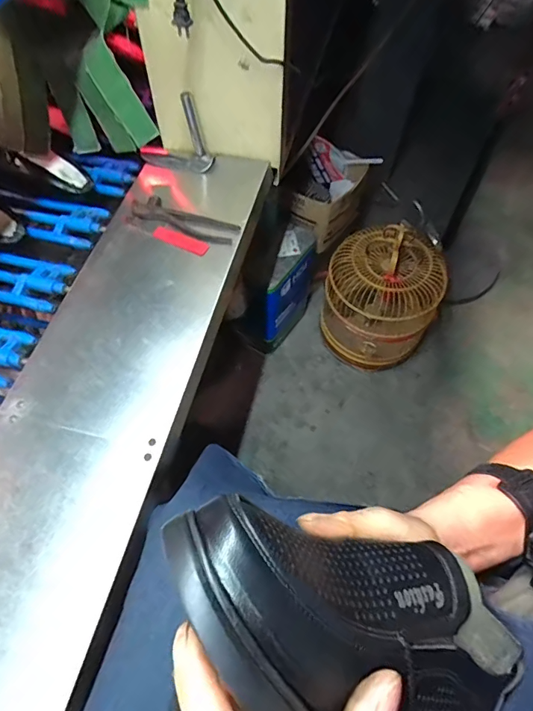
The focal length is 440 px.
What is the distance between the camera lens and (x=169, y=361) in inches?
24.51

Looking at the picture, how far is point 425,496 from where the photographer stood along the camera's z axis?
1.28 meters

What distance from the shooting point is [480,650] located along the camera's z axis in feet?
0.86

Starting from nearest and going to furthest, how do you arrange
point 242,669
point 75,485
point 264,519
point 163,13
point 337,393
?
point 242,669 → point 264,519 → point 75,485 → point 163,13 → point 337,393

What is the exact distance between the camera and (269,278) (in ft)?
4.13

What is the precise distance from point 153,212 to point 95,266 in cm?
14.6

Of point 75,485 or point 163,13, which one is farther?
point 163,13

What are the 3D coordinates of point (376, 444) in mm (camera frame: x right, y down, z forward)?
(339, 274, 1338)

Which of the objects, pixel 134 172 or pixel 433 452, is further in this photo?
pixel 433 452

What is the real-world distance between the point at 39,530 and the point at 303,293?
45.11 inches

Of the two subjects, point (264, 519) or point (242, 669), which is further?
point (264, 519)

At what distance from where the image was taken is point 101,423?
0.57 metres

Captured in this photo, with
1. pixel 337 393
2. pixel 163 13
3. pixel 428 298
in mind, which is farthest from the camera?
pixel 337 393

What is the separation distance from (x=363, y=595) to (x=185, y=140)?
837 millimetres

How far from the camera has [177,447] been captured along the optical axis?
1126mm

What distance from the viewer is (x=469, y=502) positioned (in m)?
0.34

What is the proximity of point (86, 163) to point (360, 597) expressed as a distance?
3.177 ft

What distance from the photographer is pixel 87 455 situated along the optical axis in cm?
54.7

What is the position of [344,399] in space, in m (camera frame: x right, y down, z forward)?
(0.254, 0.145, 1.418)

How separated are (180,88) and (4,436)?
2.071 feet

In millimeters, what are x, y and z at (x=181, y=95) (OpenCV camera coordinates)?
(-147, -452, 756)

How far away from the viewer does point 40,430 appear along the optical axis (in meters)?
0.57

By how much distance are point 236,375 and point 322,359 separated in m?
0.30
